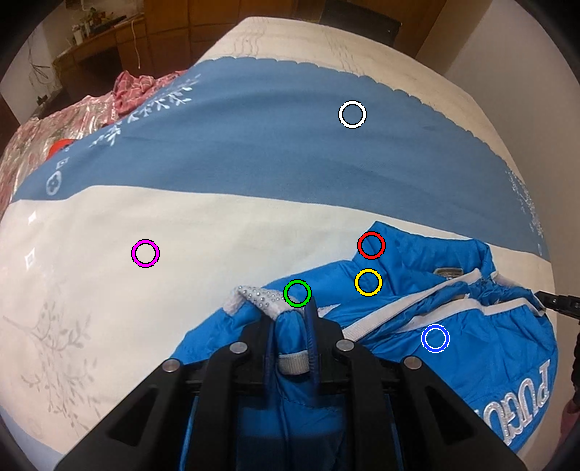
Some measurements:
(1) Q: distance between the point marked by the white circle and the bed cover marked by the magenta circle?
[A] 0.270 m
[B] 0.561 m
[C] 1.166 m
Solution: A
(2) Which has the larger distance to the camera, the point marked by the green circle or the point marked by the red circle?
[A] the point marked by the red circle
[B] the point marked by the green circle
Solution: A
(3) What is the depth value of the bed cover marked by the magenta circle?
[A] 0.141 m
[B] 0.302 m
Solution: A
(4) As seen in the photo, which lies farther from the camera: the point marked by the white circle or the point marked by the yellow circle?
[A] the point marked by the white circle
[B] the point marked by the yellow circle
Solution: A
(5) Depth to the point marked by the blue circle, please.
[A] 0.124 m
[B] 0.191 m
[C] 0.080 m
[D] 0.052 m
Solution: A
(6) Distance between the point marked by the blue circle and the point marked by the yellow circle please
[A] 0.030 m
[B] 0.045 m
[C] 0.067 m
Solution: C
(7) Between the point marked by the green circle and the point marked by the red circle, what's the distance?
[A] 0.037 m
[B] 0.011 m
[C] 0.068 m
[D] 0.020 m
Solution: C
